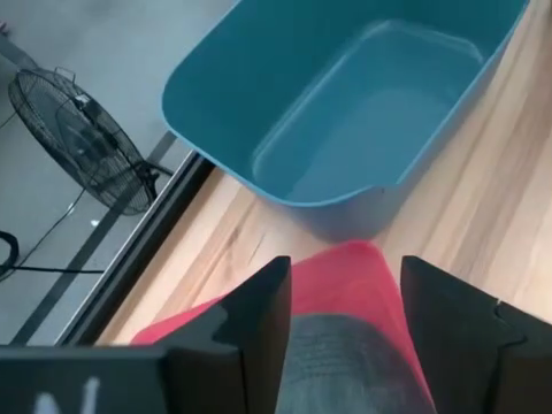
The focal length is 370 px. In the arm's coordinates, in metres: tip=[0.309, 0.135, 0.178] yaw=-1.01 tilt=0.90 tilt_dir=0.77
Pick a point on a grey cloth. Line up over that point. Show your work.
Grey cloth: at (349, 375)
Going straight down, the gripper lands at: (391, 353)
Gap right in the picture ≈ -0.025 m
Gap up in the picture ≈ -0.013 m
Picture right, in the arm's axes = (cos(yaw), sin(yaw)) = (cos(-1.01), sin(-1.01)) = (0.532, -0.847)
Picture up, in the arm's axes = (-sin(yaw), cos(yaw)) = (0.847, 0.532)
Move = gap right × picture right + gap up × picture up = -0.025 × (0.532, -0.847) + (-0.013) × (0.847, 0.532) = (-0.024, 0.014) m
Goal = tip + move = (0.309, 0.135) + (-0.024, 0.014) = (0.285, 0.149) m
Length of the move = √((-0.024)² + 0.014²) = 0.028 m
Lined up before moving (within 0.02 m)? 0.028 ≥ 0.02, so no
